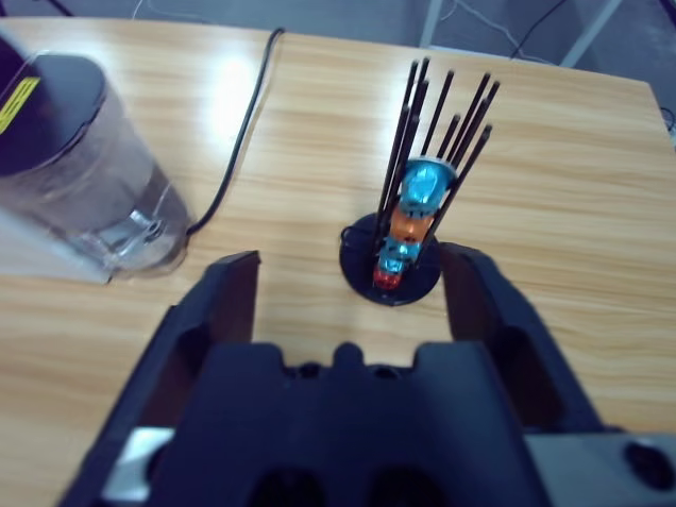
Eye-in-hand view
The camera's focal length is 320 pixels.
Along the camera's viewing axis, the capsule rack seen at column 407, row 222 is twenty centimetres out.
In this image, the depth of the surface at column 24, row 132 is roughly nineteen centimetres.
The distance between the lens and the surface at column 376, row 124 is forty-three centimetres.
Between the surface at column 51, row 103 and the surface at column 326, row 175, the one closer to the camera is the surface at column 51, row 103.
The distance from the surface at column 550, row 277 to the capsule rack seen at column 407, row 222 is twenty-three centimetres.
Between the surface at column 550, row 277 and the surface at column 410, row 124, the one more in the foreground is the surface at column 410, row 124.
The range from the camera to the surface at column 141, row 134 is forty-one centimetres.
